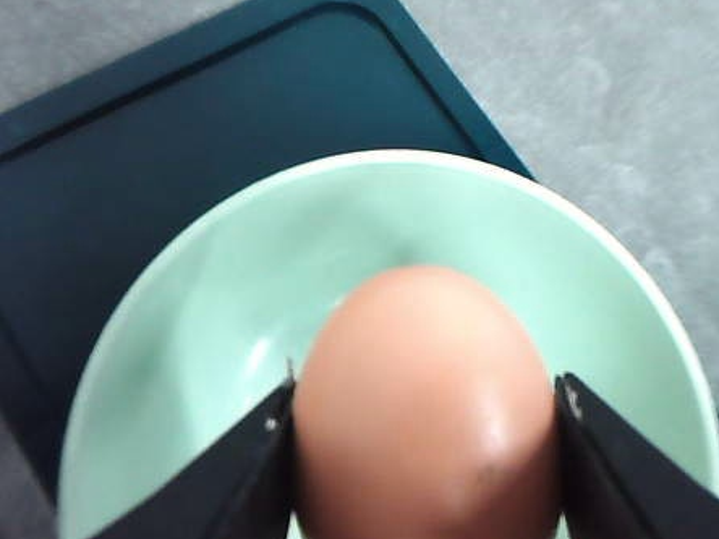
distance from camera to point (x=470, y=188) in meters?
About 0.179 metres
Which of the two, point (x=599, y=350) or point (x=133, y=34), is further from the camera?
Point (x=133, y=34)
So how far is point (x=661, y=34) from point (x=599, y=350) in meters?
About 0.145 metres
